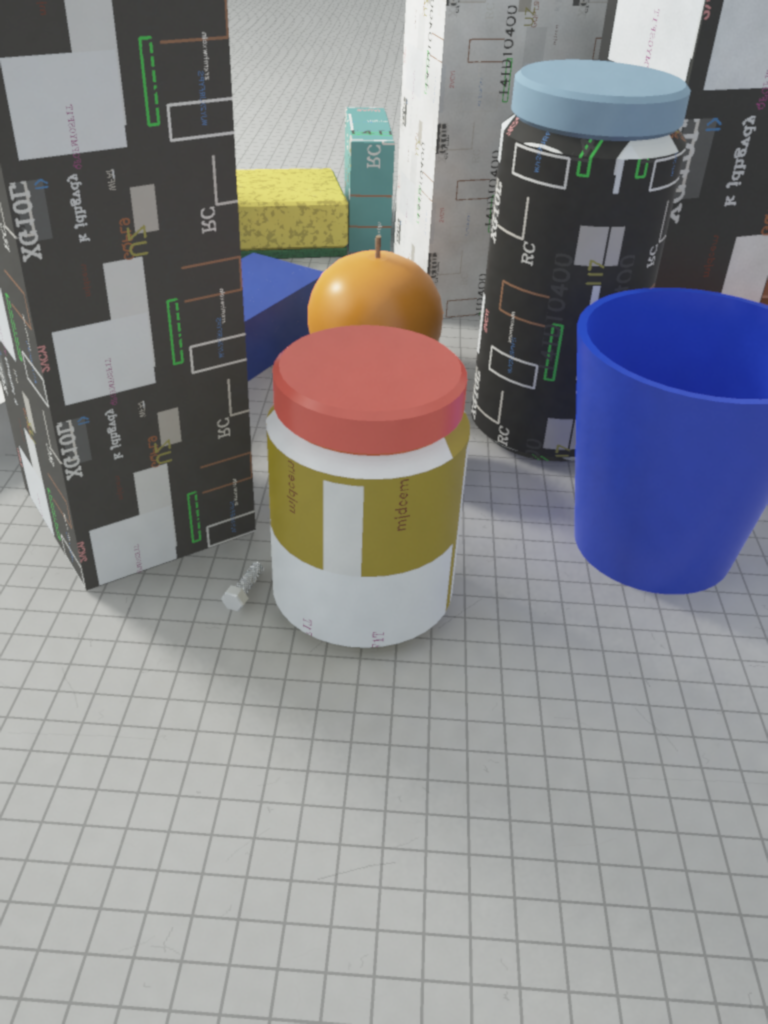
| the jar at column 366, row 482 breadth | 61 mm |
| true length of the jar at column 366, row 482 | 106 mm |
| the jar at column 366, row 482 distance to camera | 270 mm |
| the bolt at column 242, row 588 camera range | 331 mm |
